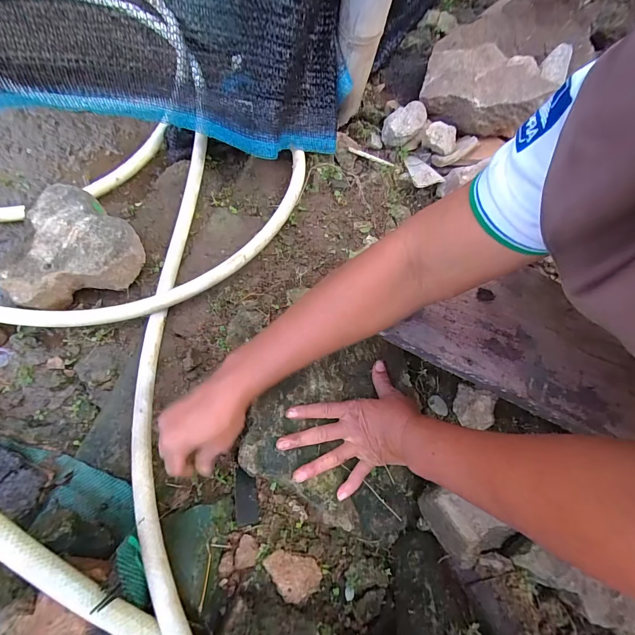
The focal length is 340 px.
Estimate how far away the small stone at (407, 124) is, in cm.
56.4
